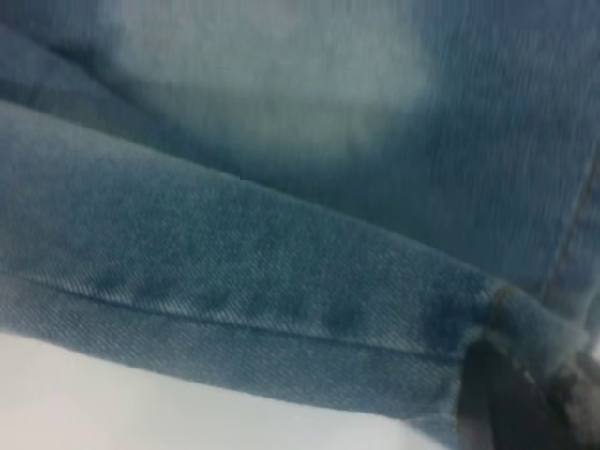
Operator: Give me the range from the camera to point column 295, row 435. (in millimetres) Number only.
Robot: 255
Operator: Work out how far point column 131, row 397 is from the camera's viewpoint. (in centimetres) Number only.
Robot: 27.7
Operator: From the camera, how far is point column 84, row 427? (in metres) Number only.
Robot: 0.281
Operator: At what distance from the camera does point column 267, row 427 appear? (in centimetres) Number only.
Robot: 25.9
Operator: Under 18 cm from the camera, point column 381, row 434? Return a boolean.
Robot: false
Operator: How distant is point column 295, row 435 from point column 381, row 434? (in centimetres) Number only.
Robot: 3.8
